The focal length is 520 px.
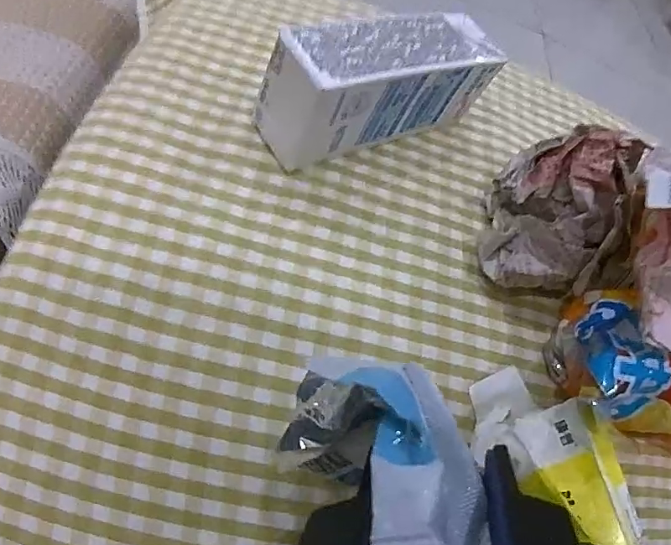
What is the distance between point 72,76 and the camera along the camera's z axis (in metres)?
0.309

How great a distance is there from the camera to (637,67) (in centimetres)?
142.5

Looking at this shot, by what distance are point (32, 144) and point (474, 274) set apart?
275 millimetres

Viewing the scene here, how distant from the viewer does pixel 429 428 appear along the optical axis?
114 millimetres

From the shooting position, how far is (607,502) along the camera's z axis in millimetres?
144

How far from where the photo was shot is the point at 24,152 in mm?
273

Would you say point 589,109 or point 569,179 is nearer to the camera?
point 569,179

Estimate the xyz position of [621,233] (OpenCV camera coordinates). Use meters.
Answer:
(0.114, -0.018, 0.186)

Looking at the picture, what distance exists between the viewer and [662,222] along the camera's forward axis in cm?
13.9

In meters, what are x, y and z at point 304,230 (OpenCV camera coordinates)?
(-0.013, -0.017, 0.209)

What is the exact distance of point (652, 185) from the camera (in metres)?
0.128

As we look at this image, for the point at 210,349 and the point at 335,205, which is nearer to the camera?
the point at 210,349

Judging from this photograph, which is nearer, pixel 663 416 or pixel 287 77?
pixel 663 416

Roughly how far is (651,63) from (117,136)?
6.203 ft

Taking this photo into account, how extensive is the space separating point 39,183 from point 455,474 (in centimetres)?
29.9

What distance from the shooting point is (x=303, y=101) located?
0.188 m

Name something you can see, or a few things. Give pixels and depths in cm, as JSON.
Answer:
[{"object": "white box", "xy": [373, 84], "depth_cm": 19.1}, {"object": "checked bench", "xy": [126, 327], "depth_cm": 17.0}, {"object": "blue-and-white wrapper", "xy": [419, 503], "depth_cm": 9.8}]

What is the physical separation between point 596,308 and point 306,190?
0.416 feet
